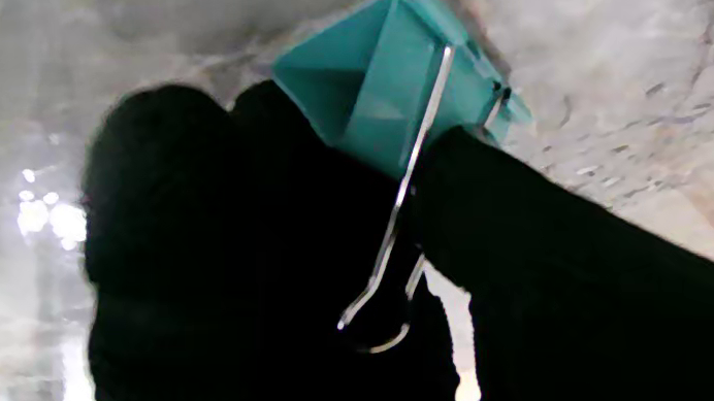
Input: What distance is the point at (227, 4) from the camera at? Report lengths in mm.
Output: I'd say 81 mm.
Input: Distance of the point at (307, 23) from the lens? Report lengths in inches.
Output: 3.5 in.
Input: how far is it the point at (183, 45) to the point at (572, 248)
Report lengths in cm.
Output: About 6.2 cm.
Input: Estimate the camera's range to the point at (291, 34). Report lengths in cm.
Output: The camera is 9.0 cm from the point at (291, 34).
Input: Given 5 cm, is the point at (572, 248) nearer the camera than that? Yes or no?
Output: No.
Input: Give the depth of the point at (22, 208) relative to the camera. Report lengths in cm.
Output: It's 11.6 cm away.
